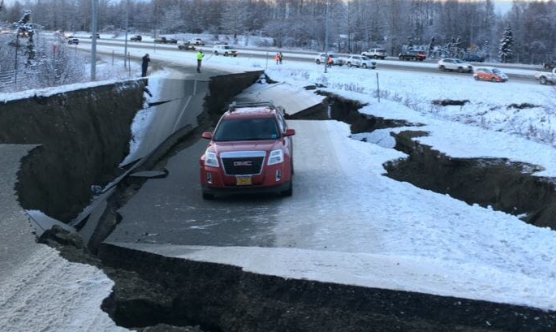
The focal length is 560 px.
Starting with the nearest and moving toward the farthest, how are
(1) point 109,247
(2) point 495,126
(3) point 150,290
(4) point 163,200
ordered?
1. (3) point 150,290
2. (1) point 109,247
3. (4) point 163,200
4. (2) point 495,126

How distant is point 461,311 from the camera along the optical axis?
5.58 metres

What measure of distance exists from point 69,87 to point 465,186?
11.8 m

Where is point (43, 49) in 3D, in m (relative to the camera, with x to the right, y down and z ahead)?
(-19.45, -9.70, 46.97)

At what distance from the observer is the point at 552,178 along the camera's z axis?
44.2 ft

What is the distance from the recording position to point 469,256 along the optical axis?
812 cm

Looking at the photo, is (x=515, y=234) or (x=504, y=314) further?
(x=515, y=234)

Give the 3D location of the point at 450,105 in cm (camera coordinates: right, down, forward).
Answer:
(1101, -390, 3543)

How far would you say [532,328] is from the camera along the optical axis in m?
5.29

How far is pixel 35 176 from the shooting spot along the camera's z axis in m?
10.4

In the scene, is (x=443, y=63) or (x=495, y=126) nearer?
(x=495, y=126)

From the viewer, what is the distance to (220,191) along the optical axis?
11663 mm

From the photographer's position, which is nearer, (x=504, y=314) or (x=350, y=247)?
(x=504, y=314)

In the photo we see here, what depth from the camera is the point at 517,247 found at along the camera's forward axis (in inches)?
361

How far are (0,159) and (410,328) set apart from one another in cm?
811

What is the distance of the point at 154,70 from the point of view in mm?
40633

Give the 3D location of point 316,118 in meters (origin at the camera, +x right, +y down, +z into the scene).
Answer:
(1.95, -2.45, 28.50)

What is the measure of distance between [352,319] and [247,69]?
133 feet

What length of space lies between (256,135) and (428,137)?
29.0 ft

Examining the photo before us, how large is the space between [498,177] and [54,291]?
40.9 ft

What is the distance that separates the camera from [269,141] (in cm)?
1215

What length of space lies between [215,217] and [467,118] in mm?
23712

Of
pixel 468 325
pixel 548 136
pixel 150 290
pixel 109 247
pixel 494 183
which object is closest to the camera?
pixel 468 325
